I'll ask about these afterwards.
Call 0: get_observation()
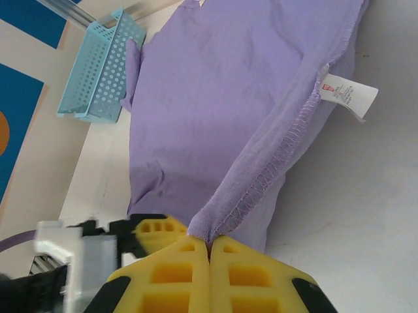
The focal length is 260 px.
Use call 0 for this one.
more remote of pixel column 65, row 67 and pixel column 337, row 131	pixel column 65, row 67
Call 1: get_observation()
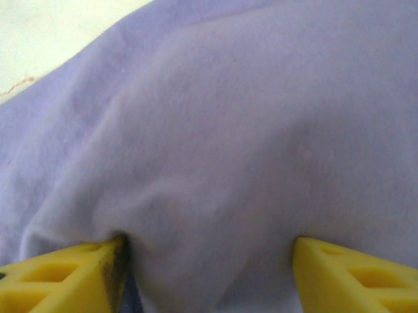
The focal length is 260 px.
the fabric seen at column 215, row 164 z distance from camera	83 millimeters
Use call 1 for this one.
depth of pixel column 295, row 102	91 millimeters
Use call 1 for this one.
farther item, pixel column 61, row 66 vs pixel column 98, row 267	pixel column 61, row 66
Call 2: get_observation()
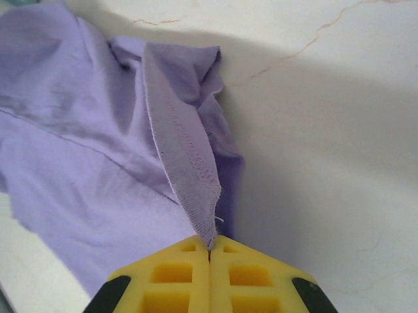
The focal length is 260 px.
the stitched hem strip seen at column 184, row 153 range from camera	116 millimeters
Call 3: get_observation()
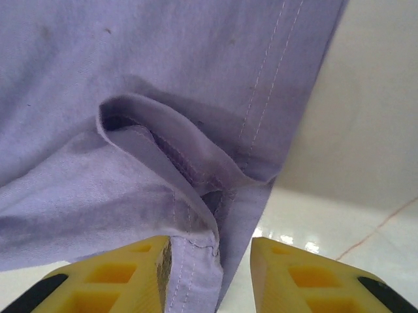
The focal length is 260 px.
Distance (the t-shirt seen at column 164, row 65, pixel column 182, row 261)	96 millimeters
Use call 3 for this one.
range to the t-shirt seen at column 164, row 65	117 millimeters
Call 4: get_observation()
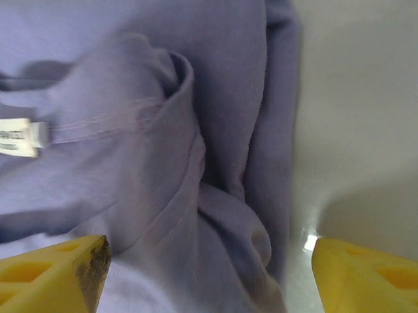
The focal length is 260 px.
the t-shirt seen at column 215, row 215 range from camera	90 millimeters
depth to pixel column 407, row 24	69 millimeters
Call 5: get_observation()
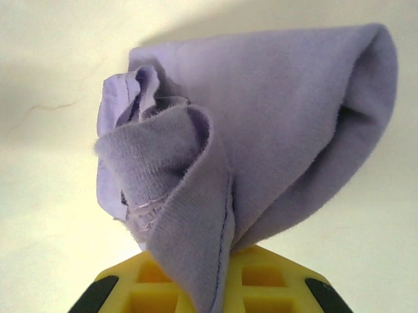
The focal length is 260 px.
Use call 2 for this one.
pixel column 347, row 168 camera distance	181 millimeters
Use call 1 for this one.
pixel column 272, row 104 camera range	91 millimeters
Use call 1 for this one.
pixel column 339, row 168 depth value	90 millimeters
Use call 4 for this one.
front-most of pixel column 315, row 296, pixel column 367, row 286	pixel column 367, row 286
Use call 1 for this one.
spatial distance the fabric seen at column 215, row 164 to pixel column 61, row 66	95 millimeters
